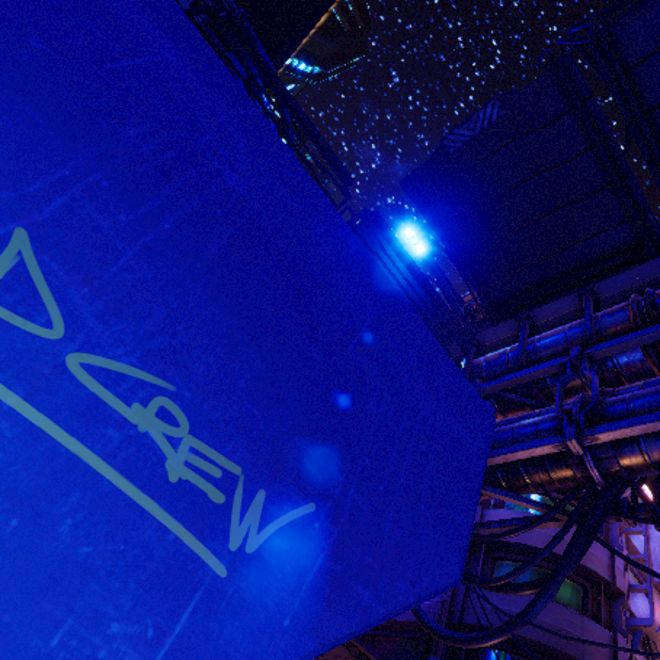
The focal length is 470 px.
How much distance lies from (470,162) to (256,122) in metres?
6.32

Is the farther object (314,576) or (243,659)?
(314,576)

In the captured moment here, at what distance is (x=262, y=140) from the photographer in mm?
5477

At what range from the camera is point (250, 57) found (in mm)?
6441

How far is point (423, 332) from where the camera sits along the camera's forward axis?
20.7 feet

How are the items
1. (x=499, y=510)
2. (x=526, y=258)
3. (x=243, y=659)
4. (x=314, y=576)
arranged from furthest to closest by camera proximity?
(x=499, y=510) → (x=526, y=258) → (x=314, y=576) → (x=243, y=659)

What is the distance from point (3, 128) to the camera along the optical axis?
3.54 metres

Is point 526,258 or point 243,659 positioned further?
point 526,258

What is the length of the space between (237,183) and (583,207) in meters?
8.11

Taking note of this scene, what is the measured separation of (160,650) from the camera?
2.83 metres

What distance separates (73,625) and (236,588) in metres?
1.05

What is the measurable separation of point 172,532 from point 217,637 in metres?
0.78

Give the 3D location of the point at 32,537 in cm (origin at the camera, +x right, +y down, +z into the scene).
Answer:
(-169, 119, 267)

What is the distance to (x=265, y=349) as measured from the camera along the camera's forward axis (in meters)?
4.33

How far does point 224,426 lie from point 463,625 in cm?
1428

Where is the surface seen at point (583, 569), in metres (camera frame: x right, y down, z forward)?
(8.54, 8.07, 14.57)

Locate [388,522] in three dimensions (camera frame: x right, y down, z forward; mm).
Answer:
(599, 1955, 4527)

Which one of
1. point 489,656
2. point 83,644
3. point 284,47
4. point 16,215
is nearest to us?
point 83,644

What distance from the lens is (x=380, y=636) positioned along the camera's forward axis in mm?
16411

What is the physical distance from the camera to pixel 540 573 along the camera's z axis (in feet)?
48.9

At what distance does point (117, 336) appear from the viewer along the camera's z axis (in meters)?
3.47

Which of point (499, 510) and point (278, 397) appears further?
point (499, 510)

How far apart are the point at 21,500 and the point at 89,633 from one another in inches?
33.8
